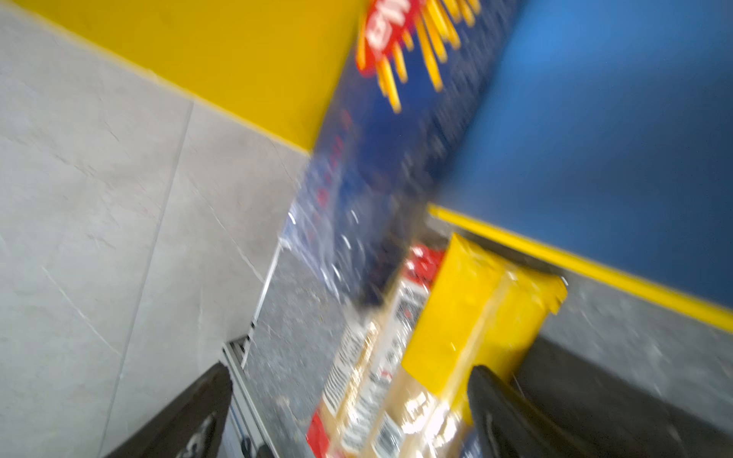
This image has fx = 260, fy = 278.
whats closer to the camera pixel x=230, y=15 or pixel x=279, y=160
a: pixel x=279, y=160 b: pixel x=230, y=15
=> b: pixel x=230, y=15
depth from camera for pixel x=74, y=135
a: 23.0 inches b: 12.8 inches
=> b: 12.8 inches
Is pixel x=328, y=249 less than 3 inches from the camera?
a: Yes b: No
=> b: No
